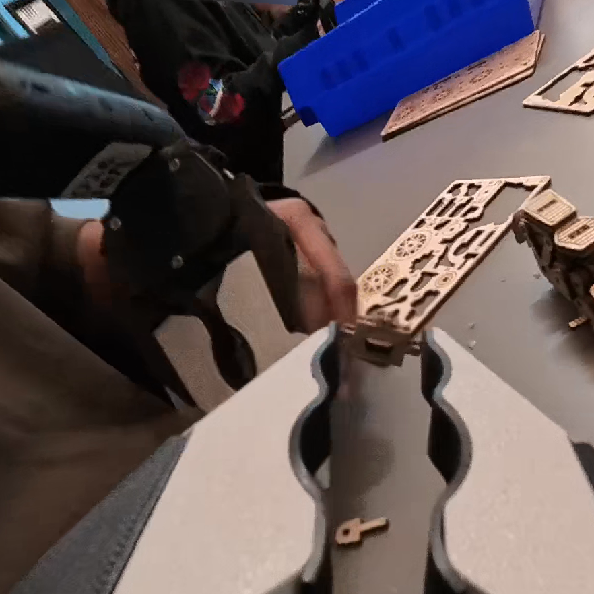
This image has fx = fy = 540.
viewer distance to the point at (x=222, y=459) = 3.5 inches.
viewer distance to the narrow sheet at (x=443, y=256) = 13.8 inches.
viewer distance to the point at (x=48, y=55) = 61.0 inches.
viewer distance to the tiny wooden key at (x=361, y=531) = 8.5 inches.
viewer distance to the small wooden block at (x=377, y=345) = 5.8 inches.
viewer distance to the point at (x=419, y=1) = 22.9 inches.
